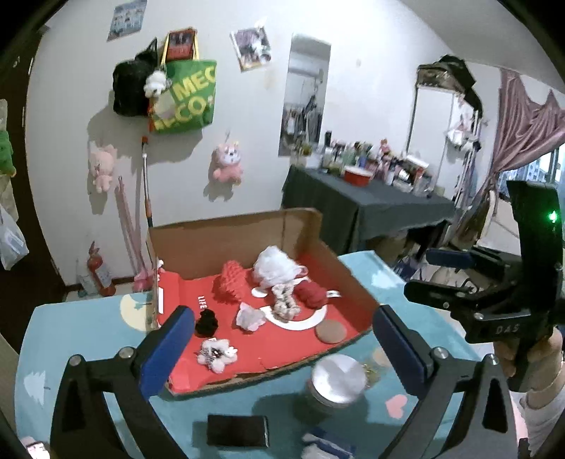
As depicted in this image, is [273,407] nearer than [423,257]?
Yes

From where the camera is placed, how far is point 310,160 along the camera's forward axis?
131.2 centimetres

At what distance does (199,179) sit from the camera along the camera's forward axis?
1162 millimetres

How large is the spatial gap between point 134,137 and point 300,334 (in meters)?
1.218

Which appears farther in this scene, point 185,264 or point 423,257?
point 423,257

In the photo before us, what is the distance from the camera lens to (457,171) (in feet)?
4.626

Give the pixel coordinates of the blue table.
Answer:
[71,339]

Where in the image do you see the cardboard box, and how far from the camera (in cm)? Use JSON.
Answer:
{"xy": [233, 233], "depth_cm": 42.4}

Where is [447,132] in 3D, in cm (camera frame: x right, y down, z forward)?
(135.3, -93.1, 121.8)

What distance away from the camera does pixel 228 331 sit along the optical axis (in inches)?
13.36

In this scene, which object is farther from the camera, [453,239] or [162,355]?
[453,239]

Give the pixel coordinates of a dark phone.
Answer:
(237, 430)

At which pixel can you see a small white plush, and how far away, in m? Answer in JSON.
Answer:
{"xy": [215, 353], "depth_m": 0.290}

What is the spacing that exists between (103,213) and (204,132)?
78.8 centimetres

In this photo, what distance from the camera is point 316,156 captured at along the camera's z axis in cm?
131.8

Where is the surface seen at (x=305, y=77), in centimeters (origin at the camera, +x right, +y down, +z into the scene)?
(13.8, -104.4, 104.5)

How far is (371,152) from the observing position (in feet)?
4.770

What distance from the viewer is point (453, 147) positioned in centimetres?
127.3

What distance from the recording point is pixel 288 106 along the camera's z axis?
1.128m

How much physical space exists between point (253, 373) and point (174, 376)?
0.372 feet

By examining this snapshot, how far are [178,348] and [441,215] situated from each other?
66.93 inches
